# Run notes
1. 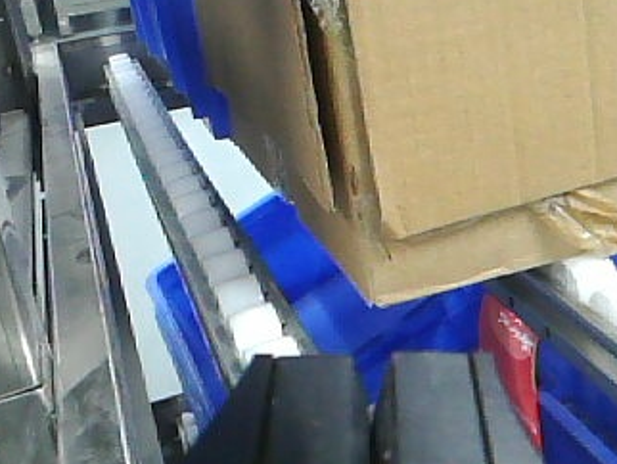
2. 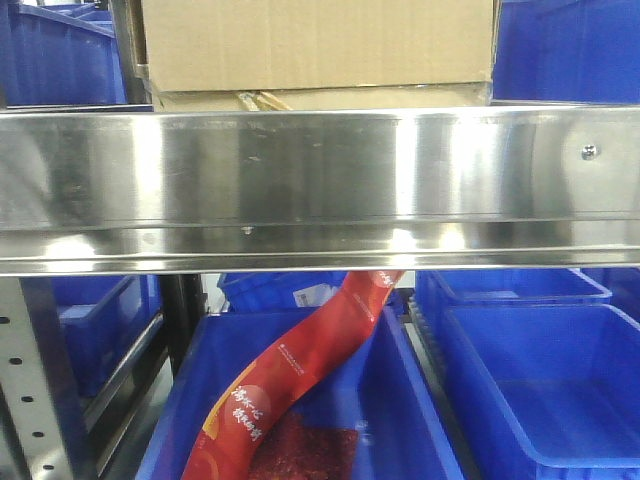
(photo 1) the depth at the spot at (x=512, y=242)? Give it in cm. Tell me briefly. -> Around 42.1 centimetres.
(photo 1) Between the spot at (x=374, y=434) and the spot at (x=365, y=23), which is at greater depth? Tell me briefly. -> The spot at (x=365, y=23) is more distant.
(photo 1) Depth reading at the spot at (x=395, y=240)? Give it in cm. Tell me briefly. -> That's 40.4 centimetres.
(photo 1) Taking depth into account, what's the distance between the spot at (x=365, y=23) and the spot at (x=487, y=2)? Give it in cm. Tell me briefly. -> It's about 5.3 centimetres.
